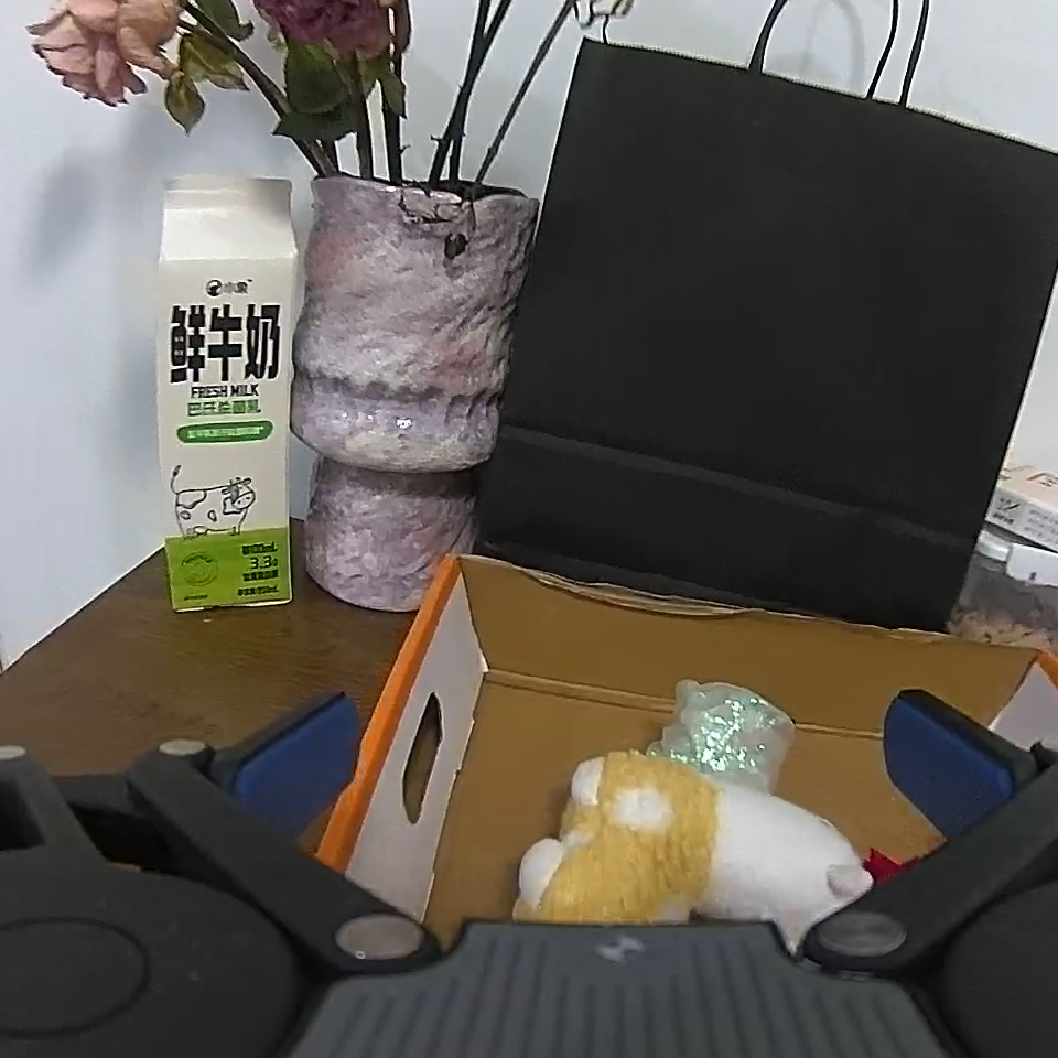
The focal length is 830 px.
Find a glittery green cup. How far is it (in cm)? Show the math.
Pixel: (733, 736)
Edge pixels: (673, 710), (785, 756)
Size in pixels = √((785 - 673)² + (756 - 710)²) = 121 px
True size ≈ 5.3 cm
Distance = focal length · true size / size in pixels = 830 · 5.3 / 121 = 36.4 cm
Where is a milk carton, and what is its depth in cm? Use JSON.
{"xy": [228, 400], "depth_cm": 39.1}
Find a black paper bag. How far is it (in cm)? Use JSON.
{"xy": [794, 334], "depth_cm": 39.0}
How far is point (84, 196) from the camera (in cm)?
52.2
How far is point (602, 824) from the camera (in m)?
0.275
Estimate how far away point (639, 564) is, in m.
0.437
